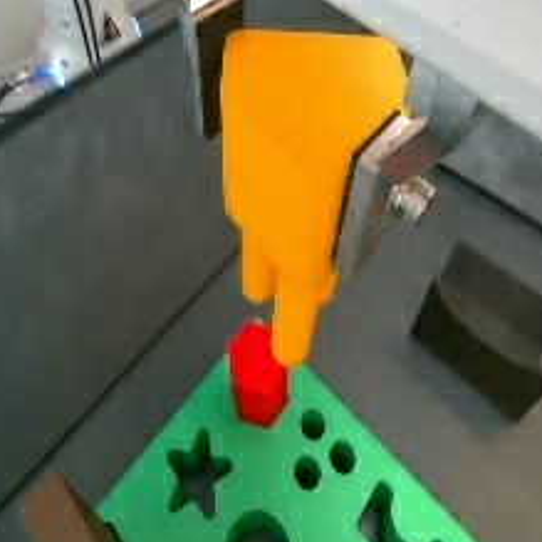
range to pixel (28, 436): 36cm
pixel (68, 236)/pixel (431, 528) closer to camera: pixel (431, 528)
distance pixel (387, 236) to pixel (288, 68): 42cm
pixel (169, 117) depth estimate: 44cm
